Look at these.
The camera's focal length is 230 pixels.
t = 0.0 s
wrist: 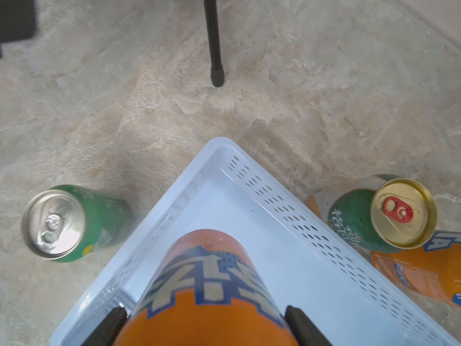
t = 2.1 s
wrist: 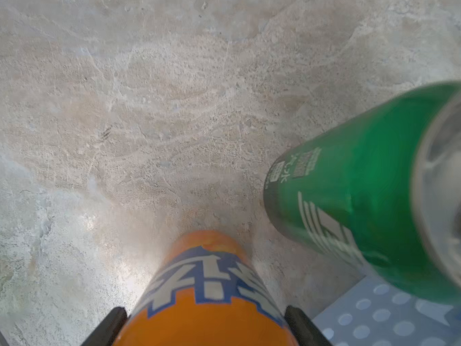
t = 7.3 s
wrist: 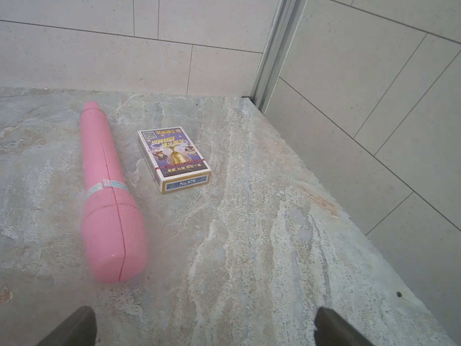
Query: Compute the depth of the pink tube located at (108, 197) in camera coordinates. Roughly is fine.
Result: 16 cm.
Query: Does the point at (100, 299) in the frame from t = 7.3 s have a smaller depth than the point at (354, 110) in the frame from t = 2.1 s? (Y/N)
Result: Y.
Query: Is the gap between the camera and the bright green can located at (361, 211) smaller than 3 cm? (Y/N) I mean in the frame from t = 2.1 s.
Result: N.
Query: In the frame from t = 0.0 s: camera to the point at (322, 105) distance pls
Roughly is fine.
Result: 34 cm.
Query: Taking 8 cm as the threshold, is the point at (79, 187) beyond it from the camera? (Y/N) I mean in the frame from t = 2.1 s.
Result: Y.
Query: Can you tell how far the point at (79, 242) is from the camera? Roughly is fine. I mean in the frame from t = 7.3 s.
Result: 18 cm.
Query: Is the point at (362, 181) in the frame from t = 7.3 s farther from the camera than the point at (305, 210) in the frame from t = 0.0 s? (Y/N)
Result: Y.
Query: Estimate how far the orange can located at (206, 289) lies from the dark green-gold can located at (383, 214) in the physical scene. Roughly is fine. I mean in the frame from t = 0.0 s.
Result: 19 cm.
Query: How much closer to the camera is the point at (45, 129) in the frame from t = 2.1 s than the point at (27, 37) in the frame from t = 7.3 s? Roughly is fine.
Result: 15 cm.
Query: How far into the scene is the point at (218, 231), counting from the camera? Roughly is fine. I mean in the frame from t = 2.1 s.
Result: 17 cm.
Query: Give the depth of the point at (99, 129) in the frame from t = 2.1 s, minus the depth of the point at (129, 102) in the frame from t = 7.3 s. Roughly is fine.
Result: -20 cm.
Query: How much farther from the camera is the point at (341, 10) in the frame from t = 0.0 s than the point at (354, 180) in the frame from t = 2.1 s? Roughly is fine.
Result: 29 cm.
